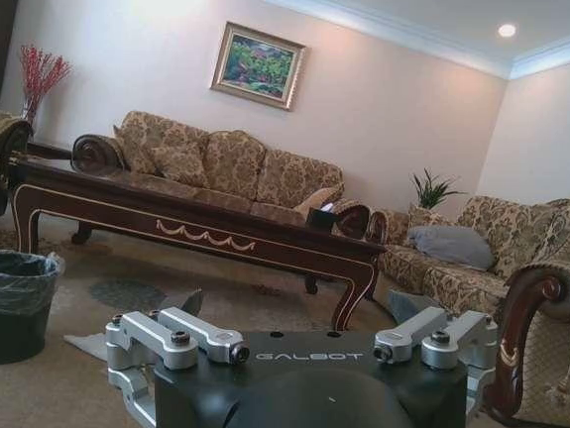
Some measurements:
### i need the depth for the point at (423, 13)
359 cm.

### Could you tell me how far apart the point at (111, 124) and the point at (397, 47) really are?
289 cm.

### distance from camera to the point at (450, 280)?
190 cm.

